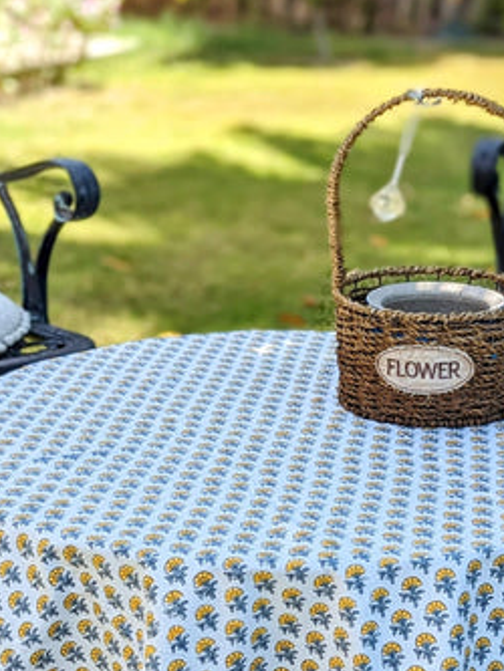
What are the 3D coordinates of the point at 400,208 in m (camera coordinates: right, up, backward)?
(0.23, 0.20, -2.20)

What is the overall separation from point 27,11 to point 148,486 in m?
8.00

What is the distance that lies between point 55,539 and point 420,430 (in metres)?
0.61

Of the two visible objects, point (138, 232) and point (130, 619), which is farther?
point (138, 232)

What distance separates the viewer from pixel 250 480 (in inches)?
73.5

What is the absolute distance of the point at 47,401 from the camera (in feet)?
7.13

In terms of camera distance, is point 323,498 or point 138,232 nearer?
point 323,498

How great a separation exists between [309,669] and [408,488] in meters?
0.30

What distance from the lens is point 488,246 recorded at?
6.07 m

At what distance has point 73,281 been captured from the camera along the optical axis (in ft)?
17.8

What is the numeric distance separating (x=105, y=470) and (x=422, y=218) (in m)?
4.78

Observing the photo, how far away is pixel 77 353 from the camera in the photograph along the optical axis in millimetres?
2472

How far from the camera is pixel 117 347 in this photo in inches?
97.5

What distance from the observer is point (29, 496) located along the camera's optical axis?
1801mm

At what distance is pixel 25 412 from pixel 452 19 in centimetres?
1179

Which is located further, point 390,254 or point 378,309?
point 390,254

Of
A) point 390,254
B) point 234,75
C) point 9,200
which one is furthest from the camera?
point 234,75

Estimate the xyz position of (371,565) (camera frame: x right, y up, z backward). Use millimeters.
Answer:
(142, -271, -1613)

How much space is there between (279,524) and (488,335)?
1.49 ft

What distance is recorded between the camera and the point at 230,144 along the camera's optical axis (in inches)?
317

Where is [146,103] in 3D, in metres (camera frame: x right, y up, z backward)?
(-0.69, 1.51, -9.25)

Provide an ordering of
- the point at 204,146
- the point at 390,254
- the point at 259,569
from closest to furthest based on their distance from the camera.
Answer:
the point at 259,569
the point at 390,254
the point at 204,146

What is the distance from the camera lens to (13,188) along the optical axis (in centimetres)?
676
